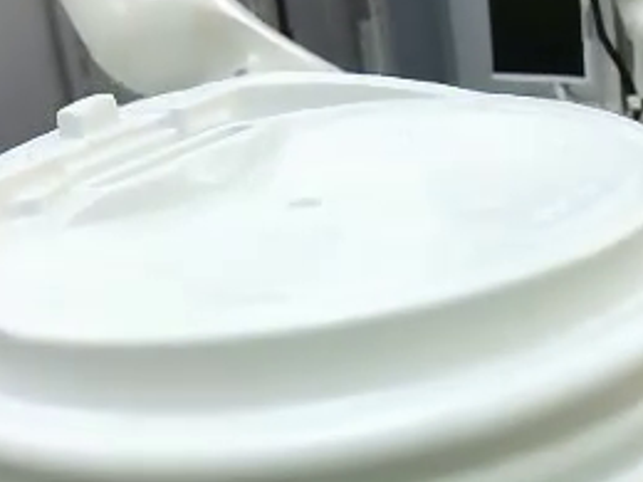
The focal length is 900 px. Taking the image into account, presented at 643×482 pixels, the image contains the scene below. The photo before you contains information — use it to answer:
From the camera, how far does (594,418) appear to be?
6.1cm

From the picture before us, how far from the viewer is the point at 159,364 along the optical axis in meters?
0.06

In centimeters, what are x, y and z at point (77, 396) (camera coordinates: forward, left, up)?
(6.2, 1.8, -1.1)

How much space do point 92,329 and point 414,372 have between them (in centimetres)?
2.3

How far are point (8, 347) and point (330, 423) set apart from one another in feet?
0.08

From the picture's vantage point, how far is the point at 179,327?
0.06 metres

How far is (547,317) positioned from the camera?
2.41 inches

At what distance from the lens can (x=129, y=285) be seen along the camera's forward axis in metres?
0.07

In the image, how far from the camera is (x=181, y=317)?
62 mm

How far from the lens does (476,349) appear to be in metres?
0.06

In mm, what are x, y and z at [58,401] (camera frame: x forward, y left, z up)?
(63, 19, -11)

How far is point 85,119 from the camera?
10.7cm

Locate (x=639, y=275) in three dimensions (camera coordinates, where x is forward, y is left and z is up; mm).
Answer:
(66, -24, -2)

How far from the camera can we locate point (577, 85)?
2810mm
